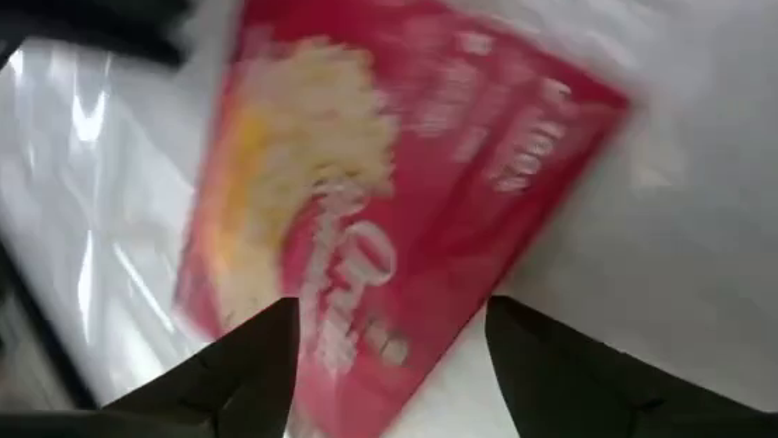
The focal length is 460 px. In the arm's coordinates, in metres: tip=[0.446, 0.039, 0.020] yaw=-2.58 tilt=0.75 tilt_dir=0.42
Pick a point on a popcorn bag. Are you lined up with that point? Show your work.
Popcorn bag: at (371, 223)
Going straight down, the gripper lands at: (422, 309)
Gap right in the image ≈ -0.014 m
Gap up in the image ≈ 0.021 m
Image right, in the arm's axes = (cos(yaw), sin(yaw)) = (cos(-2.58), sin(-2.58)) = (-0.846, -0.533)
Image up, in the arm's axes = (-sin(yaw), cos(yaw)) = (0.533, -0.846)
Move = gap right × image right + gap up × image up = -0.014 × (-0.846, -0.533) + 0.021 × (0.533, -0.846) = (0.023, -0.010) m
Target = tip + move = (0.446, 0.039) + (0.023, -0.010) = (0.469, 0.029) m
Length of the move = √(0.023² + (-0.010)²) = 0.025 m
Lined up (within 0.02 m)? 0.025 ≥ 0.02, so no
